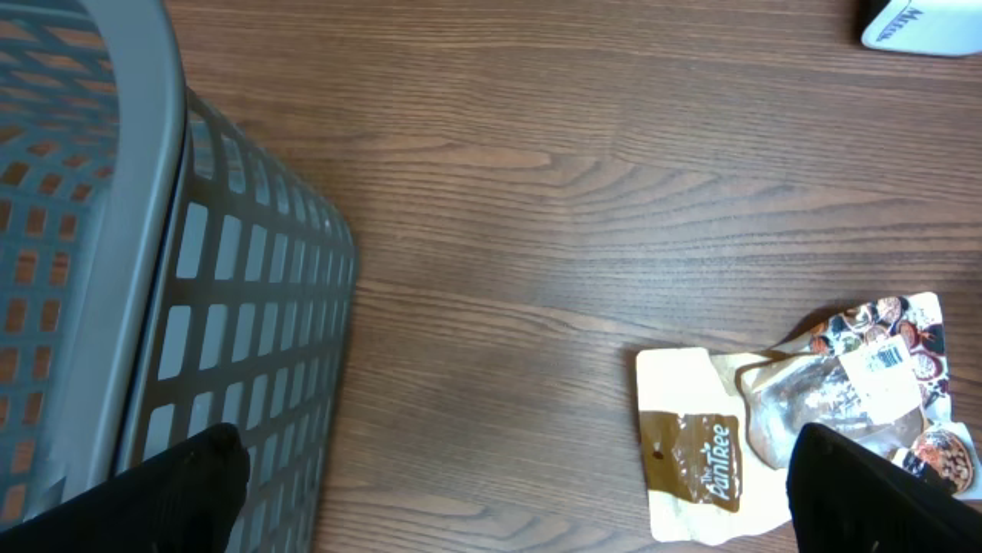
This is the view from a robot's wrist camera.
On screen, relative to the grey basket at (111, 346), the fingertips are lower.
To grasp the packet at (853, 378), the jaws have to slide right.
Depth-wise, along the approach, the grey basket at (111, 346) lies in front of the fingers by 4.2 cm.
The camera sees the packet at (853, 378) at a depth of 33.3 cm.
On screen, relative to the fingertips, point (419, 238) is higher.
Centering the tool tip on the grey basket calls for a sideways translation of 10.4 cm to the left.
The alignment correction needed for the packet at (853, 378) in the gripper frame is 24.4 cm to the right and 13.5 cm down.
